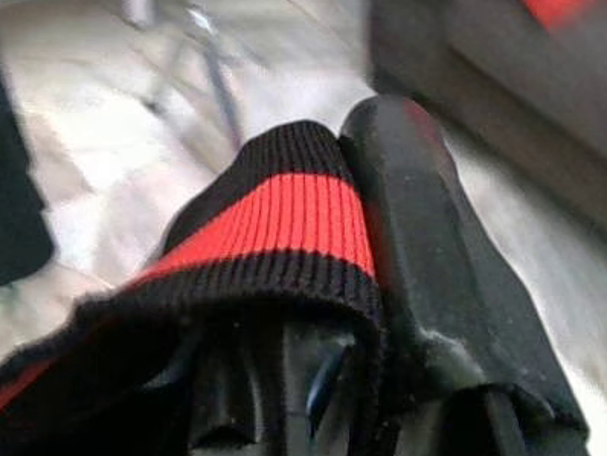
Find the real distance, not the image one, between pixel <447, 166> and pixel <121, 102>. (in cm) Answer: Just about 121.7cm.
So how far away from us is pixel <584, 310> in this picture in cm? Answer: Close to 101.5cm.
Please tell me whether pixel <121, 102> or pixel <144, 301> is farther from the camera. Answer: The more distant is pixel <121, 102>.
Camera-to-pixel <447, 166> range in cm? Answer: That's 8.5cm.
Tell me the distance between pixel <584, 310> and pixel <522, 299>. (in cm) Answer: Roughly 102.6cm.
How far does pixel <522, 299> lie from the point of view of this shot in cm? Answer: Roughly 8.2cm from the viewpoint.
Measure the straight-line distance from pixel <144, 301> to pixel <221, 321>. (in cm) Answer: Close to 1.0cm.
